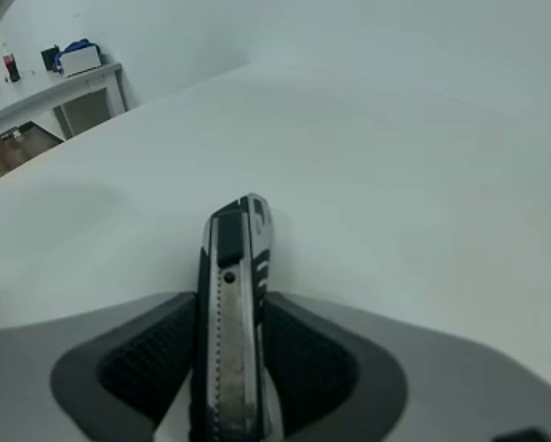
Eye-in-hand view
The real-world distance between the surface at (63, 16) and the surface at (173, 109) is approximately 1.35 m.
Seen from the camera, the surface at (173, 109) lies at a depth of 0.29 m.
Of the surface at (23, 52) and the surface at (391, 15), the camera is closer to the surface at (391, 15).
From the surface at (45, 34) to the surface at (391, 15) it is 1.96 m.
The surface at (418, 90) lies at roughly 0.40 m from the camera.
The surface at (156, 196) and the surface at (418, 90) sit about 0.49 m from each other.
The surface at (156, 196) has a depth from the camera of 0.17 m.
